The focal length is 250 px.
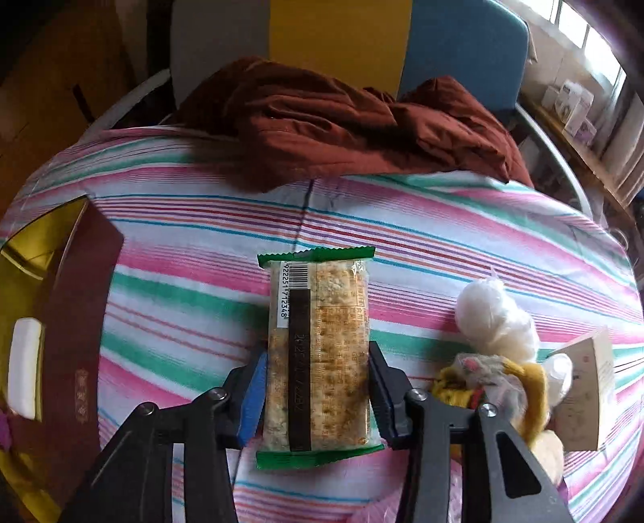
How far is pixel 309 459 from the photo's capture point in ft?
0.295

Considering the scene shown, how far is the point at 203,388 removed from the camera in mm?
124

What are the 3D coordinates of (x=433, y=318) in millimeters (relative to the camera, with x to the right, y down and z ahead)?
(77, 24, 148)

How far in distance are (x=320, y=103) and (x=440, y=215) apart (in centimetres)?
14.4

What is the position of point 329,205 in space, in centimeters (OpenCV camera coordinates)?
(1.0, -5.8, 18.4)

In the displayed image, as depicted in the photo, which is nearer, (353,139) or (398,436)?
(398,436)

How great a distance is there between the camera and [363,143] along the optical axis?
0.626 ft

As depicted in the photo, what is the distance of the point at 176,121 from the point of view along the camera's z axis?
0.759ft

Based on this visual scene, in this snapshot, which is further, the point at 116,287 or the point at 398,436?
the point at 116,287

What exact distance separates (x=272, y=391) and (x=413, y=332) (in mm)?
92

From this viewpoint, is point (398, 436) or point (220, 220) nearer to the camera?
point (398, 436)

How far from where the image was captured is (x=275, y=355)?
10.7 centimetres

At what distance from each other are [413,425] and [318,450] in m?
0.047

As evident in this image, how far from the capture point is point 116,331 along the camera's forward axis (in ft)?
0.440

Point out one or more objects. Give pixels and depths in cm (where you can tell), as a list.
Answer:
- yellow-and-grey plush toy (499, 386)
- crumpled rust-red cloth (342, 128): 19.0 cm
- cracker pack (320, 354): 10.6 cm
- white fluffy ball (497, 318)
- beige card (587, 386)

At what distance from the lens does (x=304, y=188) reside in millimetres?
190

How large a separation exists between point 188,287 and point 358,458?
0.492 feet

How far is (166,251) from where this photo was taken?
162 millimetres
